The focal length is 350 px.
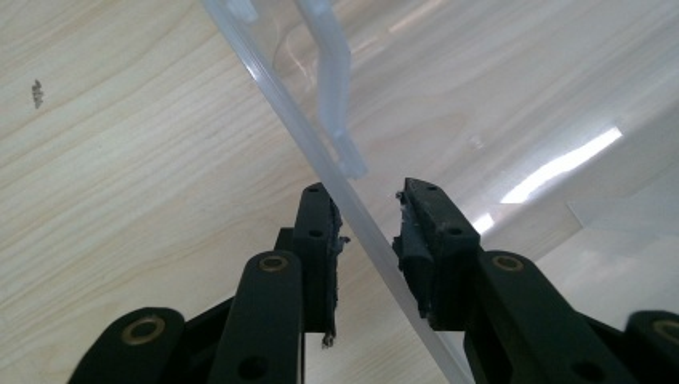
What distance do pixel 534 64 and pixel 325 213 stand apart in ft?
0.54

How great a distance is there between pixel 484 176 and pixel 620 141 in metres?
0.08

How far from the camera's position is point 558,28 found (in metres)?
0.19

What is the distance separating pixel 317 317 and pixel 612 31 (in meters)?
0.22

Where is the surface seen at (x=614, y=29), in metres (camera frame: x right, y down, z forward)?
(0.150, -0.089, 0.188)

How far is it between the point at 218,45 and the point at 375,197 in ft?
0.39

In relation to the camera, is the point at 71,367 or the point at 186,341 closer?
the point at 186,341

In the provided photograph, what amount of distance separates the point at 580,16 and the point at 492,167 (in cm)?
9.8

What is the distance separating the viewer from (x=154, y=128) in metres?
0.19

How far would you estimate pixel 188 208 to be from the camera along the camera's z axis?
0.606ft

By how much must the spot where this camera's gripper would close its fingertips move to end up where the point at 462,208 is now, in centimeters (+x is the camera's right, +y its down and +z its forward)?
(5.5, 0.1, 6.9)

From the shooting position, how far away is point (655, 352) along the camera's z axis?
0.179 feet

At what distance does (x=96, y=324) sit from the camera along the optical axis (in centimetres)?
18.2

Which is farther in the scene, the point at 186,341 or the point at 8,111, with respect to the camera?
the point at 8,111

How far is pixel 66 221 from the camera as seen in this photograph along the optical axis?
0.19 m

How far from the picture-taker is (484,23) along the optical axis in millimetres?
189

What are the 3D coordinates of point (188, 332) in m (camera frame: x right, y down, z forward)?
(-0.027, 0.025, 0.062)

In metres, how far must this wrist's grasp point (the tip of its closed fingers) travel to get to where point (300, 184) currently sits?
0.08

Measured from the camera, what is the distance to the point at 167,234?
0.18 meters

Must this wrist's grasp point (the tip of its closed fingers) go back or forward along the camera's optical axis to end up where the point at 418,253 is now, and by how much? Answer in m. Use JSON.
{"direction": "back", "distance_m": 0.030}

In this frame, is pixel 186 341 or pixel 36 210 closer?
pixel 186 341

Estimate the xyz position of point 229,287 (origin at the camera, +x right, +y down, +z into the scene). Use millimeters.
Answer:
(-58, 50, 182)

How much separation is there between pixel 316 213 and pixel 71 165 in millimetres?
172

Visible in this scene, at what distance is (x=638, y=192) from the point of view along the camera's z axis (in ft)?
0.60

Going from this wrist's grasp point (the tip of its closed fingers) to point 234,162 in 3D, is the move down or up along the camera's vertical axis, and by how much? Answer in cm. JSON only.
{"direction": "up", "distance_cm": 2.3}
